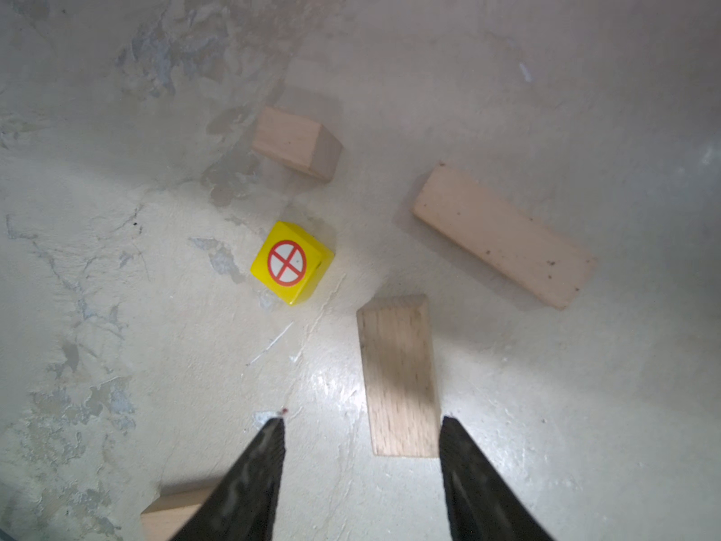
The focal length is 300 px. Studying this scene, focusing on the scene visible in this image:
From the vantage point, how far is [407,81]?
147mm

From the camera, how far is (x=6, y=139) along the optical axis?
21.9cm

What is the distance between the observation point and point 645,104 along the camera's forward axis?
0.124m

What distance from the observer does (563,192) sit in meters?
0.134

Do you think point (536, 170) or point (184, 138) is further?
point (184, 138)

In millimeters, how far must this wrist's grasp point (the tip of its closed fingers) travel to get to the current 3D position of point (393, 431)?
41

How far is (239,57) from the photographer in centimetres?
16.9

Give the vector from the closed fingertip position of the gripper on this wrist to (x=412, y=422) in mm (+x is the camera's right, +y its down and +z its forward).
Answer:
(22, 10, 33)

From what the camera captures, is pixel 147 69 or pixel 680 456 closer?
pixel 680 456

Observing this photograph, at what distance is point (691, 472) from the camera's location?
0.423ft

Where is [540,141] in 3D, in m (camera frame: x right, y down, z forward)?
(0.080, -0.054, 0.135)

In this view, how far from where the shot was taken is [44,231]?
0.215 metres

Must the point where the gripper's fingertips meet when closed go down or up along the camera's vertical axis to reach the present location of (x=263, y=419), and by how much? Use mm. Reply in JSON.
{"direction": "down", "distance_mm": 33}

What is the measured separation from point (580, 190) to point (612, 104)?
0.035 m

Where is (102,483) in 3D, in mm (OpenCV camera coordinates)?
(-180, 140, 216)

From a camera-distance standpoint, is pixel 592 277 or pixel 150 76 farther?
pixel 150 76

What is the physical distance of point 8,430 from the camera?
238 mm

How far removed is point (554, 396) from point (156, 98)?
0.265 m

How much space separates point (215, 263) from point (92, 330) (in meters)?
0.109

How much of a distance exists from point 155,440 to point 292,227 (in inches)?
6.60

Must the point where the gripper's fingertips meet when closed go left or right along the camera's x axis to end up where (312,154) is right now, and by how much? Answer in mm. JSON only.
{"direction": "left", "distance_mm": 20}

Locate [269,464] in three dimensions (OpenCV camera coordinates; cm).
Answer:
(-2.4, 4.7, 8.1)

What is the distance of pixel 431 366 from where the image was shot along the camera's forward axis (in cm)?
12.7

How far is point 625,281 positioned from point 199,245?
21.8 cm

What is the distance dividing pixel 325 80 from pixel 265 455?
0.158 meters
